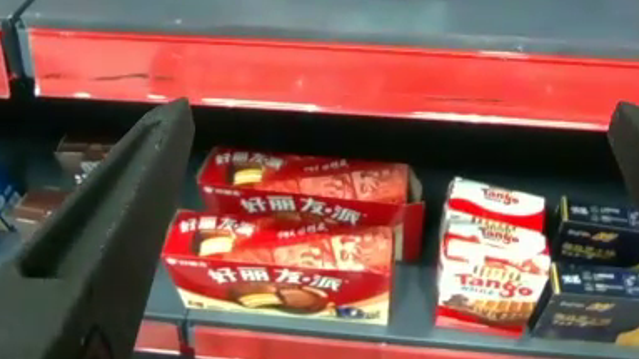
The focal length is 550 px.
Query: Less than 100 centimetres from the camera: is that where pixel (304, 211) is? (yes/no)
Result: yes
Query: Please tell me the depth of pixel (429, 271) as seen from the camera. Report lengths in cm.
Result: 69.4 centimetres
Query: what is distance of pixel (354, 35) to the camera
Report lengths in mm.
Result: 323 millimetres
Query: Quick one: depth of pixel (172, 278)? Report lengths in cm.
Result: 64.2 centimetres
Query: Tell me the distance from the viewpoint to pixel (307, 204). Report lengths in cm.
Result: 63.2 centimetres
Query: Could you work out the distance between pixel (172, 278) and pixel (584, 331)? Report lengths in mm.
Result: 477 millimetres
